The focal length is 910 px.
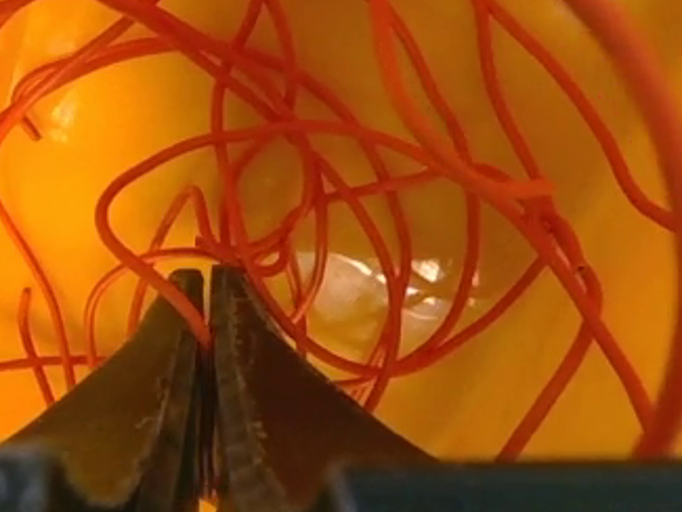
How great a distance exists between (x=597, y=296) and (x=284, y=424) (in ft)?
0.321

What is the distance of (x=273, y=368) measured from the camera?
9.9cm

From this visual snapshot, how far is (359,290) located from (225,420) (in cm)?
9.1

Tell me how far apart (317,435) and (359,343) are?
0.321 ft

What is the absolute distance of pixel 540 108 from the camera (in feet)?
0.506

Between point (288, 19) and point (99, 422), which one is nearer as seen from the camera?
point (99, 422)

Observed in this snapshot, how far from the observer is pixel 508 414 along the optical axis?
18.3 centimetres

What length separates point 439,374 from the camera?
0.599 ft

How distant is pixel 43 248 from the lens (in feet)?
0.572

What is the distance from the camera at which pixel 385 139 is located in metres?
0.159

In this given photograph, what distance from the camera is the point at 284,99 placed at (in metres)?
0.156

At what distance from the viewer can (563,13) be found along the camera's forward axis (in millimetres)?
147

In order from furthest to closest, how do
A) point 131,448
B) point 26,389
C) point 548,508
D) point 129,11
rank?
point 26,389, point 129,11, point 131,448, point 548,508

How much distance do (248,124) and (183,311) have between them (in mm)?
52

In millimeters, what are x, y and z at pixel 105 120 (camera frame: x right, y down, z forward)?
(-44, -25, 161)

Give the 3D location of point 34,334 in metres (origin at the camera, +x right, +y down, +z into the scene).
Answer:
(-0.064, 0.016, 0.182)

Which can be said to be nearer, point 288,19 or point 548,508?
point 548,508

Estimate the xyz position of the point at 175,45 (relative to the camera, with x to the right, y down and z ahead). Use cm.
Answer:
(-2.9, -3.6, 15.0)

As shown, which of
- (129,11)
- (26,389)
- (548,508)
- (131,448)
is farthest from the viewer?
(26,389)

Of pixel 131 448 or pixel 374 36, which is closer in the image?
pixel 131 448

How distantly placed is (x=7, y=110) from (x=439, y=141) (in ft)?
0.258

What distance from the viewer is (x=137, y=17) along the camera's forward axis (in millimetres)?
148
